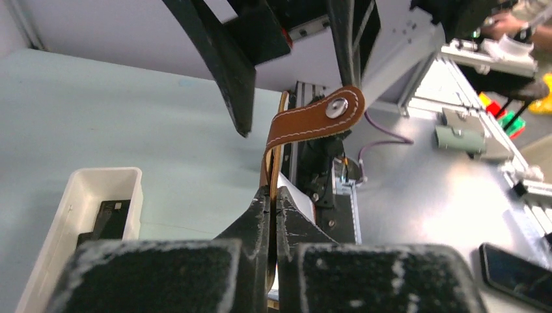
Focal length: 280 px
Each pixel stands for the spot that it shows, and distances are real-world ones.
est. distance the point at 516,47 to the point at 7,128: 1.567 m.
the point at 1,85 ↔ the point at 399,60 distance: 0.811 m.
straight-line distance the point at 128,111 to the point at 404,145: 0.639 m.
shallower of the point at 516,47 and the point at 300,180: The point at 300,180.
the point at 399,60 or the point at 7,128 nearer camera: The point at 399,60.
